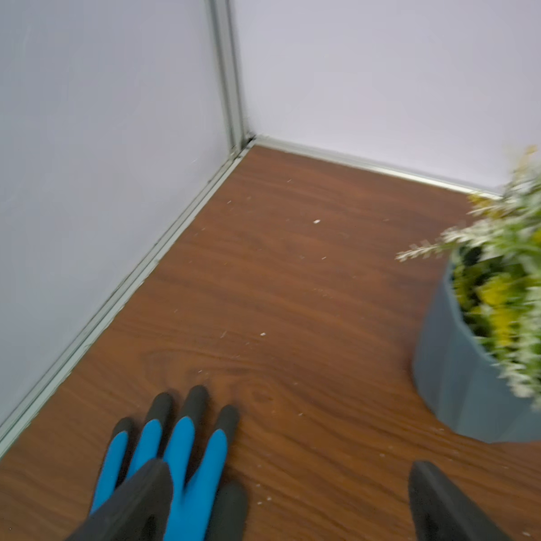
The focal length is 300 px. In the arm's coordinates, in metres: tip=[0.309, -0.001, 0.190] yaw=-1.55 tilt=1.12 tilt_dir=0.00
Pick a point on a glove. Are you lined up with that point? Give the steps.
Glove: at (176, 450)
Spot straight below the gripper: (276, 507)
Error right in the image ~ -0.077 m
Error up in the image ~ 0.034 m
Image right, in the arm's axes = (cos(yaw), sin(yaw)) = (cos(-1.55), sin(-1.55)) = (0.021, -1.000)
Image up, in the arm's axes = (-sin(yaw), cos(yaw)) = (1.000, 0.021)
Move = error right * image right + error up * image up = -0.077 * (0.021, -1.000) + 0.034 * (1.000, 0.021) = (0.032, 0.078) m
Target = tip + move = (0.309, -0.001) + (0.032, 0.078) = (0.341, 0.077) m
Distance to move = sqrt(0.032**2 + 0.078**2) = 0.084 m
Lined up (within 0.02 m)? 0.084 >= 0.02, so no
